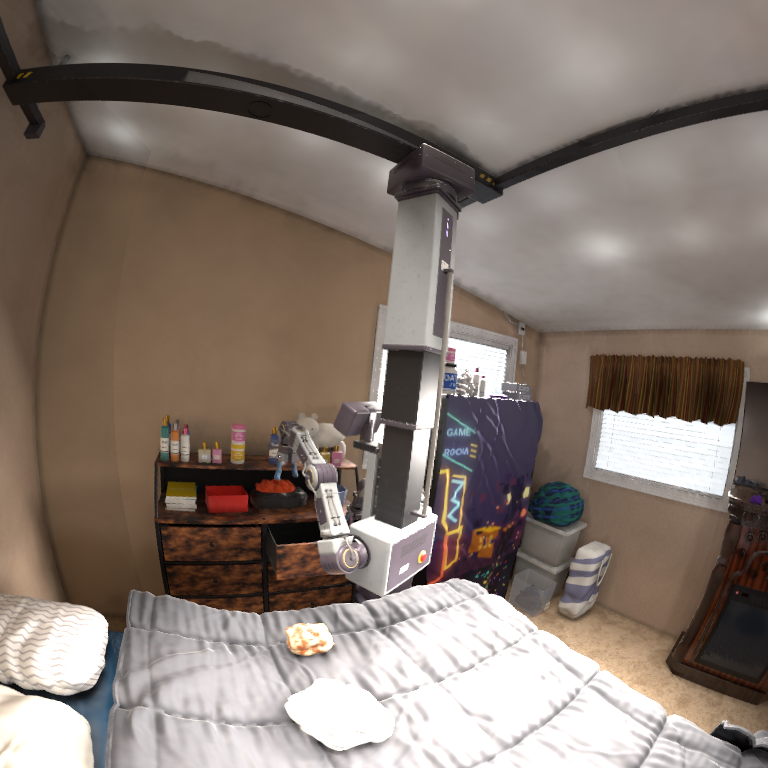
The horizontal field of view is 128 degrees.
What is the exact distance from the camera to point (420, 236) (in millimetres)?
982

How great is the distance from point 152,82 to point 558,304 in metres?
2.516

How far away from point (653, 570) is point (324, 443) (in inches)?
98.62

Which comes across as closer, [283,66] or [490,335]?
[283,66]

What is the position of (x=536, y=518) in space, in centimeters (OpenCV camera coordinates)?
(117.9, 104.0, 234.6)

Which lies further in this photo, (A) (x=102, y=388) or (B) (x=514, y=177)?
(A) (x=102, y=388)

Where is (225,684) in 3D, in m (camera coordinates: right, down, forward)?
(-0.450, 0.853, 0.638)

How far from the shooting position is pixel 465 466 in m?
1.983

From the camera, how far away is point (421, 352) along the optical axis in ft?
3.207

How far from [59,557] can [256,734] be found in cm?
171.3

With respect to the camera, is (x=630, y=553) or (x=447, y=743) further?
(x=630, y=553)

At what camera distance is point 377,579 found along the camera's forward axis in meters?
0.924

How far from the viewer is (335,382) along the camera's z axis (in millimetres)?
2001

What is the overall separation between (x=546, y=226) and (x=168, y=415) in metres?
2.009

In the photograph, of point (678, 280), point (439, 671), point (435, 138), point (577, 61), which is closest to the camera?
point (577, 61)

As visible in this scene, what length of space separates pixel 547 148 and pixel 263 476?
2.010m

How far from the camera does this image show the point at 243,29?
1.836 ft

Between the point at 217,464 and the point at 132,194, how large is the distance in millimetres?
1532

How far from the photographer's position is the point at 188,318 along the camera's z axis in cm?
156.7

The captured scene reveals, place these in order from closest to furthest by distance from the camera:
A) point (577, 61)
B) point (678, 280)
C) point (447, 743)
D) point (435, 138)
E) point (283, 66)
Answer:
point (577, 61), point (447, 743), point (283, 66), point (435, 138), point (678, 280)

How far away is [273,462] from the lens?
1.630 meters

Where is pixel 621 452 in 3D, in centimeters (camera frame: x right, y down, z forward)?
(181.3, 52.3, 216.2)

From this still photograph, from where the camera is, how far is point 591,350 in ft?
8.029
